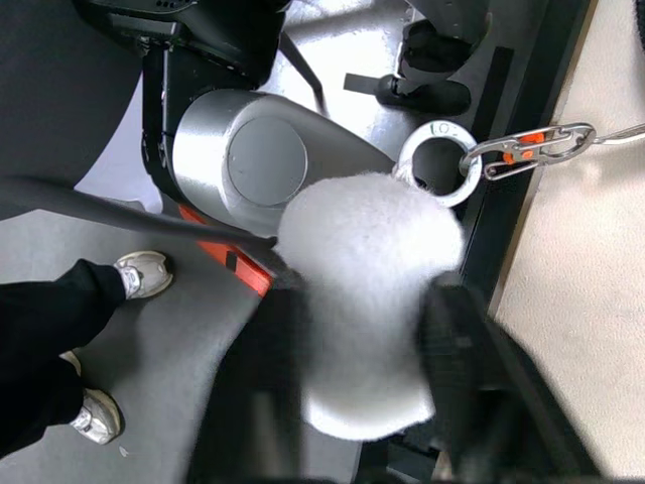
How far away from the viewer does point column 200, row 172 sit?
0.238 m
Of point column 323, row 331 and point column 349, row 57, which lies nearer to the camera?
point column 323, row 331
nearer the camera? point column 445, row 267 or point column 229, row 219
point column 445, row 267
